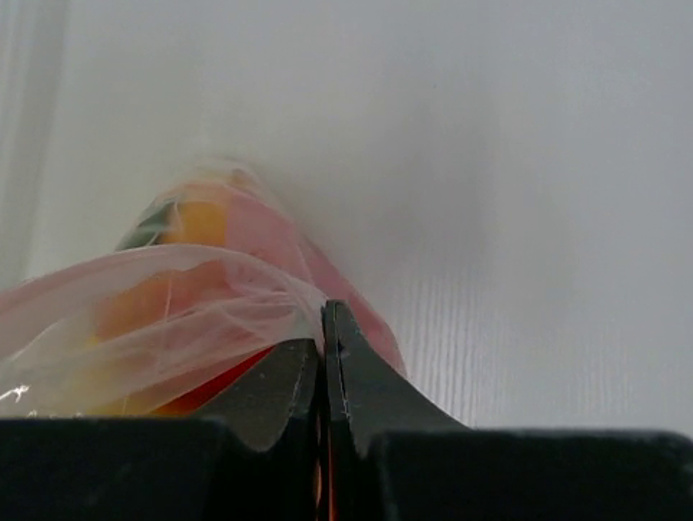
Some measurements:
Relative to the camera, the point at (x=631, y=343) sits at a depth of 13 in.
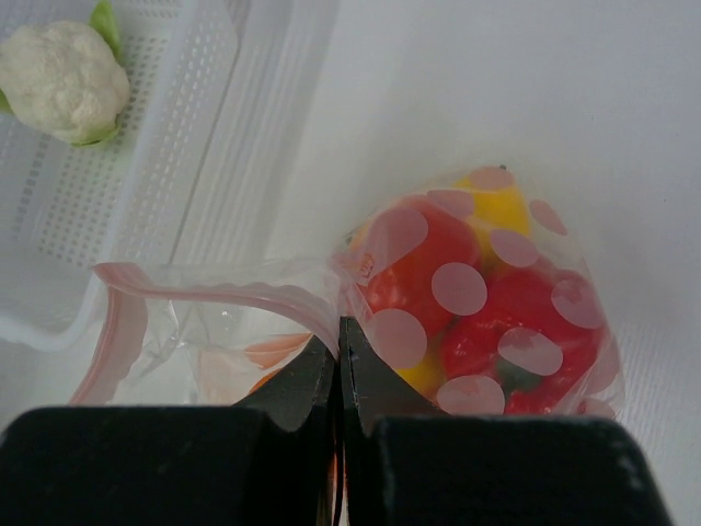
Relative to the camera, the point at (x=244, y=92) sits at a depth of 16 in.
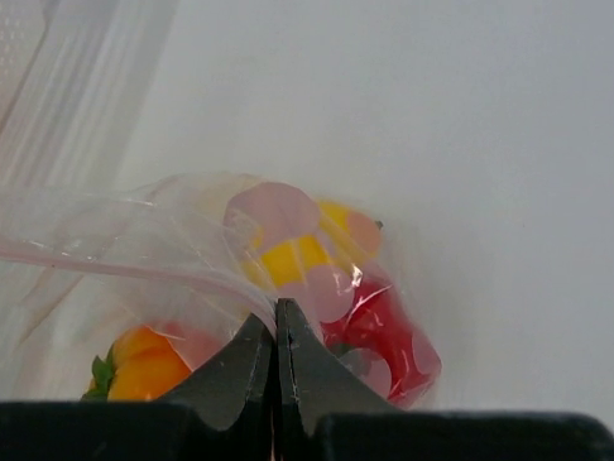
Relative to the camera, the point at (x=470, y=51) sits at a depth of 15 in.
